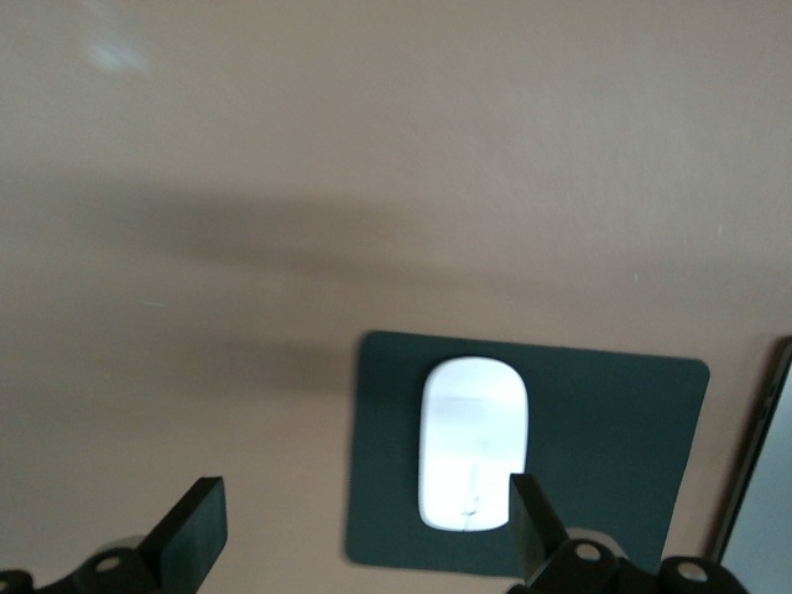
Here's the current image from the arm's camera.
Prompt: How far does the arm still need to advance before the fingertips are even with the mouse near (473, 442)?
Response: 11.0 cm or so.

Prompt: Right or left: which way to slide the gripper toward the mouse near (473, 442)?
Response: right

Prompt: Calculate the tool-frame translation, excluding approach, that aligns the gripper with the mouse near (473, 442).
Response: It's 5.3 cm right and 2.8 cm down.

